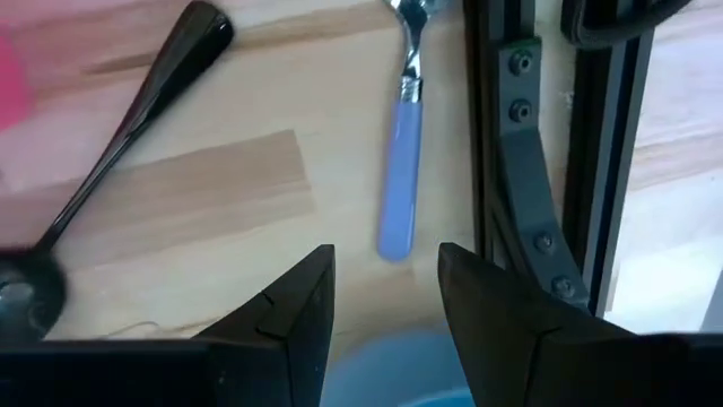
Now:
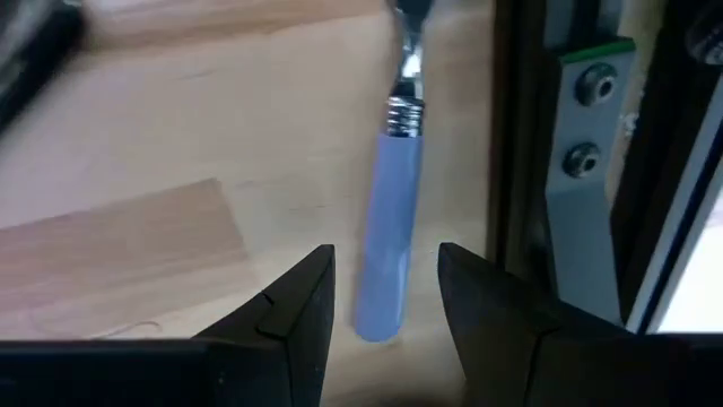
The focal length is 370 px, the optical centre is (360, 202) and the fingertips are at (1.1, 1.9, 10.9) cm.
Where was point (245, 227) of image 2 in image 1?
[309, 164]
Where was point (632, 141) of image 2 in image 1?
[572, 112]
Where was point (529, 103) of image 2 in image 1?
[486, 77]
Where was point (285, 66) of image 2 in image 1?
[338, 58]
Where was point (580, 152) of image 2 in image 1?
[517, 104]
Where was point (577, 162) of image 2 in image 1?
[517, 110]
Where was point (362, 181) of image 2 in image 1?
[384, 133]
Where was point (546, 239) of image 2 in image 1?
[503, 166]
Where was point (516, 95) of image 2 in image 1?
[479, 73]
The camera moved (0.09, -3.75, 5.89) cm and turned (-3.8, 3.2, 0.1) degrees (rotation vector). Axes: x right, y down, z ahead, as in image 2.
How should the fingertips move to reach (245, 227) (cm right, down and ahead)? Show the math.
Same point in image 1: (309, 164)
Lens distortion: small
With the camera's turn undone = (309, 164) rotated by (3.8, -3.2, -0.1) degrees = (287, 139)
Disparity in y = 139 - 227 = -88 px
Pixels from centre = 139 - 202 = -63 px
Depth = (focal length · move down - pixels from centre · move ahead) / disparity = (370 · (-3.75) - (-63) · 5.89) / (-88) = (-1387.5 - (-371.07)) / (-88) = -1016.43 / (-88) = 11.6 cm
Right of the camera = (x - centre x) · depth / focal length = (245 - 360) · 11.6 / 370 = -3.6 cm
Down from the camera = (y - centre y) · depth / focal length = (227 - 202) · 11.6 / 370 = 0.8 cm
From the fingertips = (right, down, depth) - fingertips = (-3.6, 0.8, 11.6) - (1.1, 1.9, 10.9) = (-4.7, -1.1, 0.7) cm
Between the fingers? maybe
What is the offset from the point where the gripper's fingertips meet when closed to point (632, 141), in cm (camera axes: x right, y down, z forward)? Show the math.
Same point in image 1: (572, 112)
Lens distortion: small
With the camera's turn undone = (572, 112) rotated by (3.8, -3.2, -0.1) degrees = (549, 88)
Disparity in x = 549 - 632 = -83 px
Pixels from centre = 549 - 360 = 189 px
Depth = (focal length · move right - pixels from centre · move ahead) / disparity = (370 · 0.09 - 189 · 5.89) / (-83) = (33.3 - 1113.21) / (-83) = -1079.91 / (-83) = 13.0 cm
Right of the camera ≈ 9.7 cm
Down from the camera ≈ -2.2 cm
From the fingertips = (right, down, depth) - fingertips = (9.7, -2.2, 13.0) - (1.1, 1.9, 10.9) = (8.6, -4.1, 2.1) cm
Between the fingers? no
